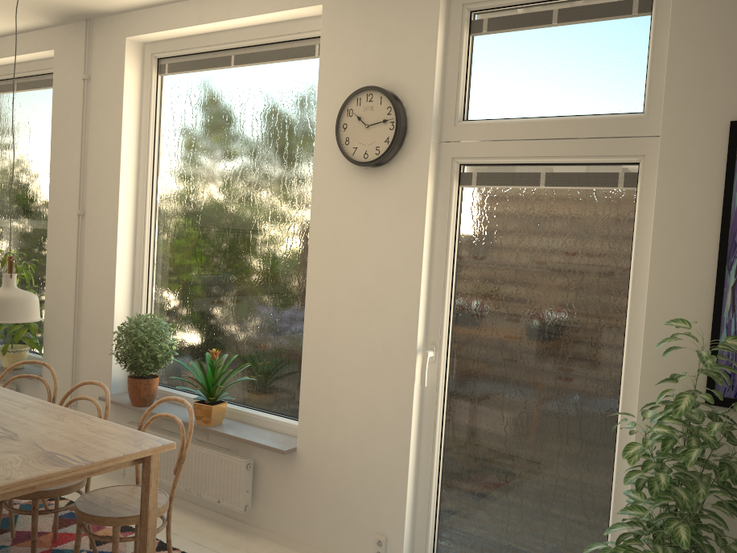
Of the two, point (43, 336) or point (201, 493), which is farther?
point (43, 336)

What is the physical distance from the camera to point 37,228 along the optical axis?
17.5 ft

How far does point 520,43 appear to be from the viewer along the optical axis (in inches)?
120

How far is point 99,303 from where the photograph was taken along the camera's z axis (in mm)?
4600

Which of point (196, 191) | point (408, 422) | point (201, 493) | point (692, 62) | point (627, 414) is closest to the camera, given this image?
point (627, 414)

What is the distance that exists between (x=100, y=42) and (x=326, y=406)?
2.79 meters

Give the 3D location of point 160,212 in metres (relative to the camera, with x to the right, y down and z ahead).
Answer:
(-1.31, -0.40, 4.52)

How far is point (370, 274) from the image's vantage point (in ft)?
11.1

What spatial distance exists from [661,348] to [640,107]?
3.07 feet

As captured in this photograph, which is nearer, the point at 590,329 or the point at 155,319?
the point at 590,329

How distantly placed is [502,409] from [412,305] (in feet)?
1.99

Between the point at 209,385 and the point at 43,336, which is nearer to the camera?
the point at 209,385

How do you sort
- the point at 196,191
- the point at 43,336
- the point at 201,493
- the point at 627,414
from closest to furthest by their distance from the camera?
the point at 627,414
the point at 201,493
the point at 196,191
the point at 43,336

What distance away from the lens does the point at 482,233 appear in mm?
3165

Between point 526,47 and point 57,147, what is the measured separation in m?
3.31

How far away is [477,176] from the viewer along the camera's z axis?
3.18 meters

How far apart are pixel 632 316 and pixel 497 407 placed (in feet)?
2.38

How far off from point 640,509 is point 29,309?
7.42 feet

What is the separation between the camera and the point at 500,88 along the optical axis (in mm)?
3109

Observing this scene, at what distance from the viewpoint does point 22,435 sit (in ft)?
9.26

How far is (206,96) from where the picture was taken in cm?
427

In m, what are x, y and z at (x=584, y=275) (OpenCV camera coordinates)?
(0.88, 0.00, 2.90)

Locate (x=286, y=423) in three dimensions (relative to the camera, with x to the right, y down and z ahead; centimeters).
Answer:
(-45, 80, 388)
